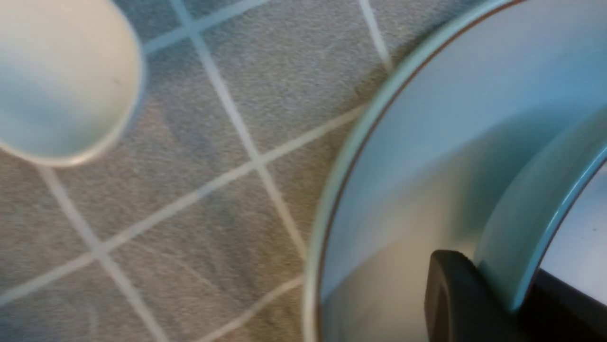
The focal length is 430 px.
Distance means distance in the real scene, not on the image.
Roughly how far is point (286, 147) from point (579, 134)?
6.8 centimetres

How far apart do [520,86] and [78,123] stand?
0.11 metres

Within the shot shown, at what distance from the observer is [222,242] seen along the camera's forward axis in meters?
0.12

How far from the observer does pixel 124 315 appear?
0.375 feet

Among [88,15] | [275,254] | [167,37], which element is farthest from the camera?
[275,254]

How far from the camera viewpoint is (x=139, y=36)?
10.1 centimetres

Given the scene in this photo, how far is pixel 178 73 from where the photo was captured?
0.10 m

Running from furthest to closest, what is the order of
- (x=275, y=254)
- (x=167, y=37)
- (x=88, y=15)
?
(x=275, y=254), (x=167, y=37), (x=88, y=15)

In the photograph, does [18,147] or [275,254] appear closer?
[18,147]

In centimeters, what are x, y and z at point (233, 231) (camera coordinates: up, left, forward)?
(-1.5, 2.0, 11.8)

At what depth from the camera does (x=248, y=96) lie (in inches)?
4.39

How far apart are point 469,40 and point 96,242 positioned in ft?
0.35

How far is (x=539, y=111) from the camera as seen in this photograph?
127 mm

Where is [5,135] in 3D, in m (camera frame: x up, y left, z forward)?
(0.008, 0.059, 0.085)

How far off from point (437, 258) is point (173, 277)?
0.230ft

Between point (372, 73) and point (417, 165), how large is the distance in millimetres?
29

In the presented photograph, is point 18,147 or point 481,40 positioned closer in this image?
point 18,147

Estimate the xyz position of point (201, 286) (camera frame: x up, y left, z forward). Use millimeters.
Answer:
(-30, 29, 118)

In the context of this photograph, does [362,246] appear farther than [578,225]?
No

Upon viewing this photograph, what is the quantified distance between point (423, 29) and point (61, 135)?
0.10 meters

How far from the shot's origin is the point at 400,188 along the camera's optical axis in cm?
11.9

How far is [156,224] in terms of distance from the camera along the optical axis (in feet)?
0.36

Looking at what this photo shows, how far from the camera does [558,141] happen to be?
9.4cm
